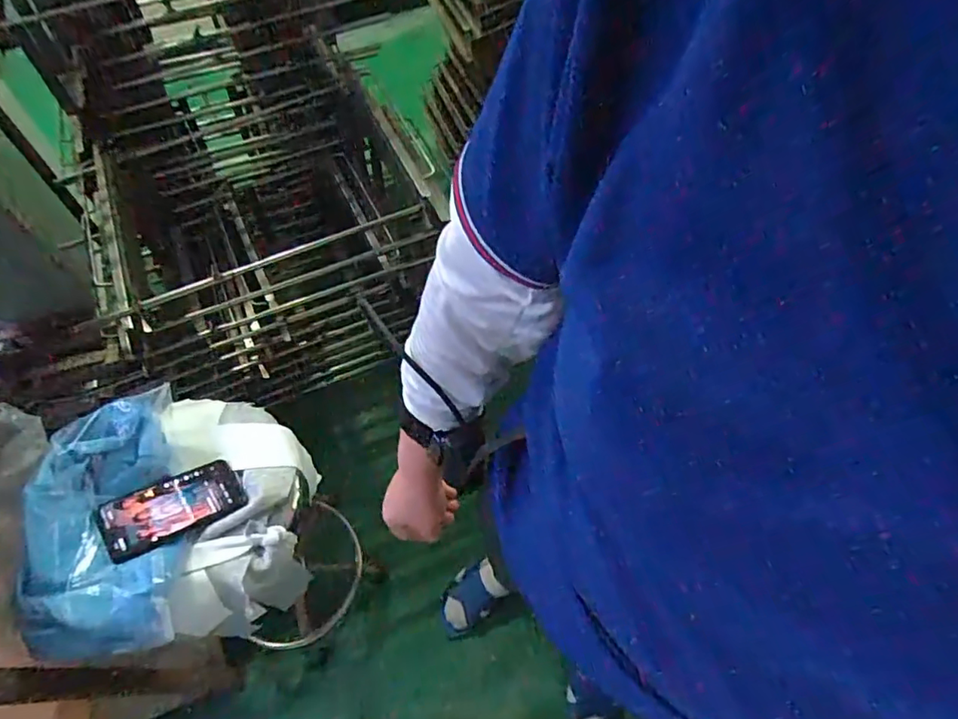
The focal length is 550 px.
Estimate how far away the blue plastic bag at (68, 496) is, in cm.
65.4
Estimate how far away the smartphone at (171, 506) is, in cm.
68.6
